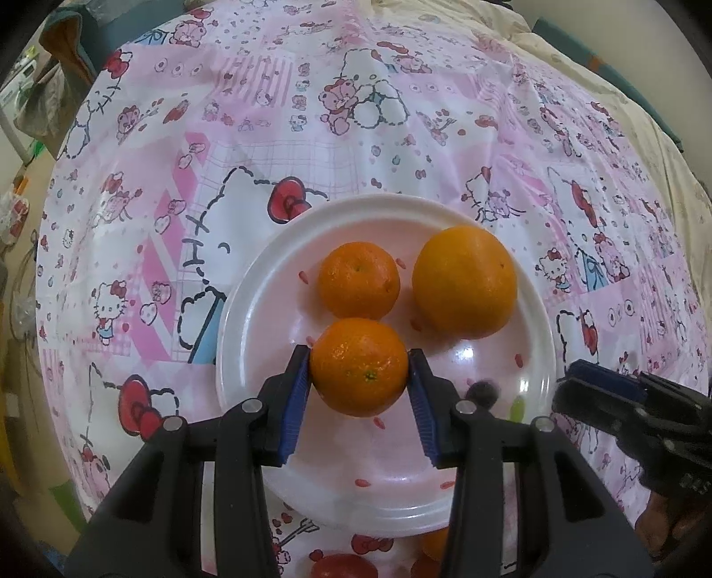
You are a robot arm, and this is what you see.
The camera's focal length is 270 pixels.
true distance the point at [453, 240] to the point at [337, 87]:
205 mm
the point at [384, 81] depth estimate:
204 mm
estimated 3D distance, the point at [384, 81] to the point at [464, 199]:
137 mm
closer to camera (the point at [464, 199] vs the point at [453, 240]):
the point at [453, 240]
